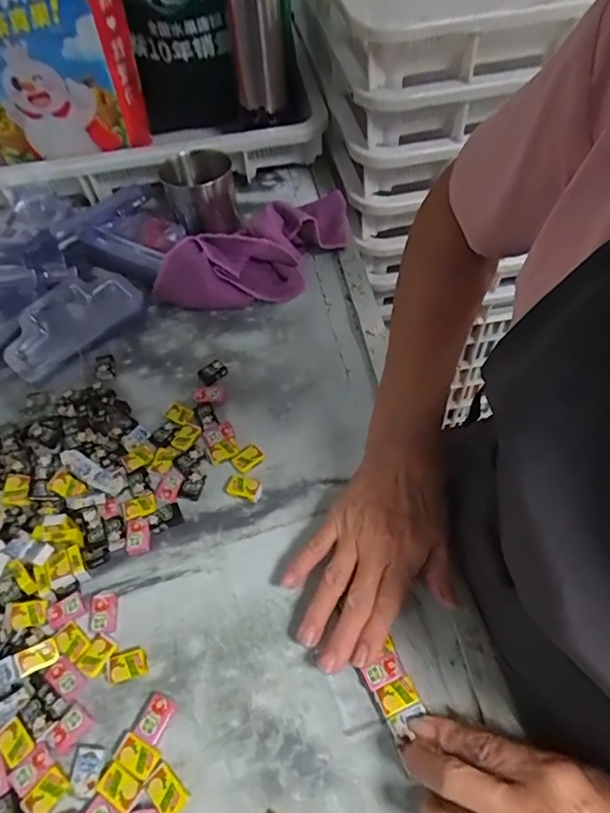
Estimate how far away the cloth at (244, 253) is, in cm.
59.1
